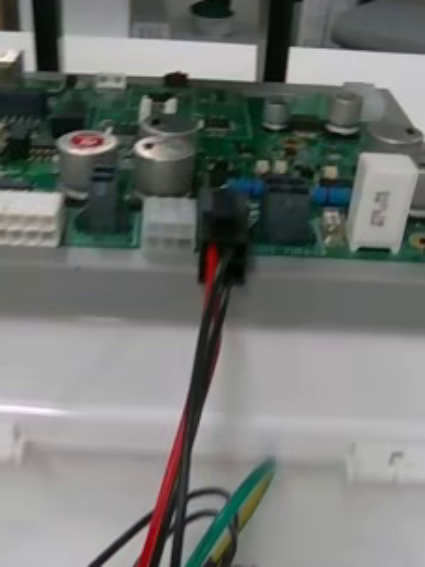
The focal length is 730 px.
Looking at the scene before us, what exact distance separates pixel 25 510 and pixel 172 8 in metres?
2.841

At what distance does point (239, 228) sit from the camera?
193 mm

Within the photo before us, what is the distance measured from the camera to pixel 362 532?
0.250m

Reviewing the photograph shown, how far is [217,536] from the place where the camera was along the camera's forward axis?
0.734ft

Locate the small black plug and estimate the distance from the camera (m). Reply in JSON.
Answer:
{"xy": [228, 222], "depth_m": 0.193}

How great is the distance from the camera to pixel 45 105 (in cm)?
27.8

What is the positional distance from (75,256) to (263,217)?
5.3cm

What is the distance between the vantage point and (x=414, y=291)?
19.4 centimetres

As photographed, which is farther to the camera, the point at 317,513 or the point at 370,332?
the point at 317,513

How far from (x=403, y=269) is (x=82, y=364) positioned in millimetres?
93

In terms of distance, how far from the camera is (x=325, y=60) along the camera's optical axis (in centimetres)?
89.5

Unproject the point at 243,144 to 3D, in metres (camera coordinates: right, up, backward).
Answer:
(0.010, 0.048, -0.261)

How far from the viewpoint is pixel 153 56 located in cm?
85.4

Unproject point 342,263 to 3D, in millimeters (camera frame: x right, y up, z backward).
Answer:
(34, 5, -197)

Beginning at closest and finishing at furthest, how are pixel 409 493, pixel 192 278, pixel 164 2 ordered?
pixel 192 278 → pixel 409 493 → pixel 164 2

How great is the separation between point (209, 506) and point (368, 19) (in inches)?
81.36

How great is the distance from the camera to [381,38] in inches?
79.64

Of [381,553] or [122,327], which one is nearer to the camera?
[122,327]
